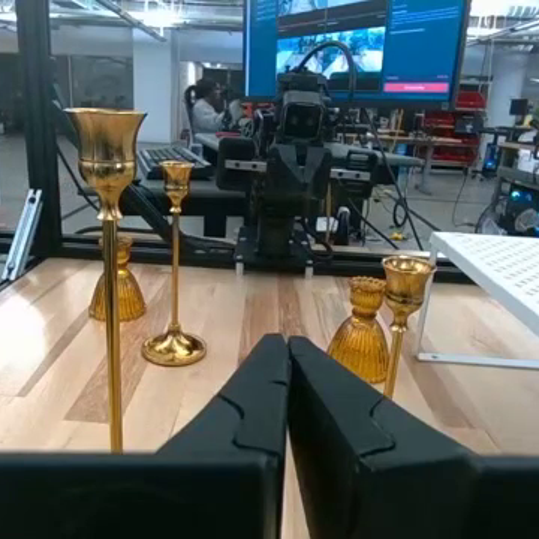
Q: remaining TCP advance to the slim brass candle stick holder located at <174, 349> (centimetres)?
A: About 33.4 cm, forward only.
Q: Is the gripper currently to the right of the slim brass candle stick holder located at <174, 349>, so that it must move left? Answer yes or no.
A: yes
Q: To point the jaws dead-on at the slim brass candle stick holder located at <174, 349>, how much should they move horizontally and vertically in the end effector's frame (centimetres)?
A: You'd move 7.8 cm to the left and 19.0 cm down.
